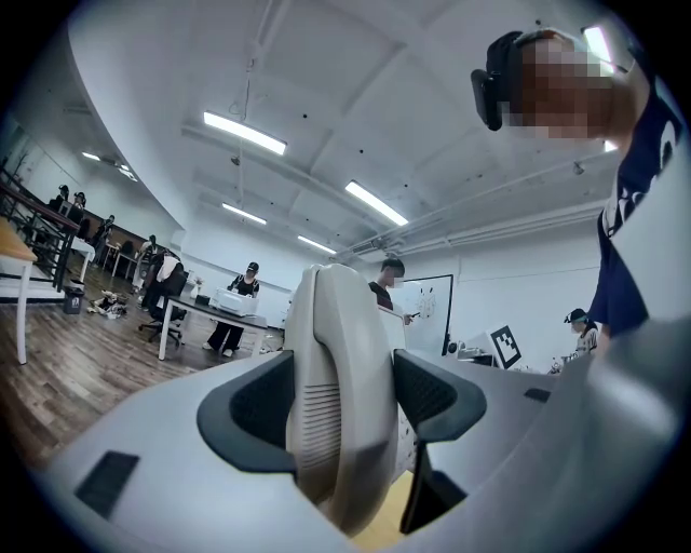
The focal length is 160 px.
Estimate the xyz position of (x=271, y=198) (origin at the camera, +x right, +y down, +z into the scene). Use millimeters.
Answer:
(-2113, -2195, 4236)

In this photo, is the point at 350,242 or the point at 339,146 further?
the point at 350,242

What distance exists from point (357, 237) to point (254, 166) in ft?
11.886

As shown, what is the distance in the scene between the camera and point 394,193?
333.7cm

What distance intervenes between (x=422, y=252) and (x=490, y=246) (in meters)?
1.698

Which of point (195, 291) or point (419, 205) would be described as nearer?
point (195, 291)

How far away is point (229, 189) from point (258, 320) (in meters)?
4.170

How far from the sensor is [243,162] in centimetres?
300.6

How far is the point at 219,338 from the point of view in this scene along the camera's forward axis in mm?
2167

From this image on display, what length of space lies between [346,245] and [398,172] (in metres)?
3.364

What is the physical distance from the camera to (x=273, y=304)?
5.518 m

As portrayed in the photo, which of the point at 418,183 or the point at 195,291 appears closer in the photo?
the point at 195,291

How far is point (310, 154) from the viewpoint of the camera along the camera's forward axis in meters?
2.776

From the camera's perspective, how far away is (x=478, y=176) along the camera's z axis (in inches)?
89.84

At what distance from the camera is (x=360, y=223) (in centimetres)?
460.2

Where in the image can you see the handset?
[343, 378]

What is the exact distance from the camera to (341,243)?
5.772 metres

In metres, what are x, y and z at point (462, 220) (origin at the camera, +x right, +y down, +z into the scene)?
(2.670, -1.209, 3.137)
